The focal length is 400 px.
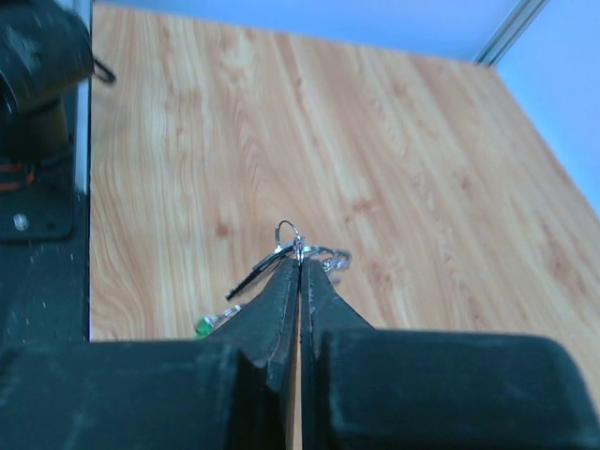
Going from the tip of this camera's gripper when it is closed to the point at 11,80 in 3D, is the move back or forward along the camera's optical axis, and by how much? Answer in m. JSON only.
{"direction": "forward", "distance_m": 0.101}

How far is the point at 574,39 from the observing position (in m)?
0.679

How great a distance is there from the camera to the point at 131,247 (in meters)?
0.351

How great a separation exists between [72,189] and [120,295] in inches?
4.23

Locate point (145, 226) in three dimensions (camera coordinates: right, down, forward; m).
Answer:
(-0.140, 0.001, 0.366)

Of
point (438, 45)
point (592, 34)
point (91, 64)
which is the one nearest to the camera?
point (91, 64)

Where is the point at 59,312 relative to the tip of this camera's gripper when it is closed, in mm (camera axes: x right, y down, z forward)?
(-176, 49, 153)

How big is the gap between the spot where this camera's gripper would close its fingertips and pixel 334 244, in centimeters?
27.9

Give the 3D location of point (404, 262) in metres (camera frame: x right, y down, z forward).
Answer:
(0.115, 0.041, 0.443)

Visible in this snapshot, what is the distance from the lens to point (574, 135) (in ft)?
2.242

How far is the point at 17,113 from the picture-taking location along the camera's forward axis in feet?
0.891

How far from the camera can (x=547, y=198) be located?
605 millimetres

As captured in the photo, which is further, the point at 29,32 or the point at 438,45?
the point at 438,45

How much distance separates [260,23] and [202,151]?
309 mm

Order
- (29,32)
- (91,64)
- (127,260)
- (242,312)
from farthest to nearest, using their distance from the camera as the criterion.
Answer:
(127,260)
(91,64)
(29,32)
(242,312)

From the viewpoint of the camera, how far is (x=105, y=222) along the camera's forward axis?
1.165 ft

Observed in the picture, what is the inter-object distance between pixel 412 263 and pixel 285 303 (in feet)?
1.209

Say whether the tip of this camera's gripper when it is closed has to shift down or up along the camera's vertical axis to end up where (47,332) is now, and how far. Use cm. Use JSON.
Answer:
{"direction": "down", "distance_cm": 6.2}

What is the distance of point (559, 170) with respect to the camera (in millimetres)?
659

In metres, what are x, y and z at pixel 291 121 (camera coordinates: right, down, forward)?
(-0.011, -0.130, 0.506)

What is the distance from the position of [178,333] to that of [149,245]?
8.5cm

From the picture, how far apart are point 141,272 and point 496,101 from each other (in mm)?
669

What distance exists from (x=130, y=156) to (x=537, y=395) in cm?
42.3

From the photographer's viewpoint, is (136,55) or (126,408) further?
(136,55)

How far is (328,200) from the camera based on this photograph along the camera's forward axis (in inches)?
17.92

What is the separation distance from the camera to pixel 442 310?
0.424 m

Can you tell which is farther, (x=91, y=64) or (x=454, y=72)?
(x=454, y=72)
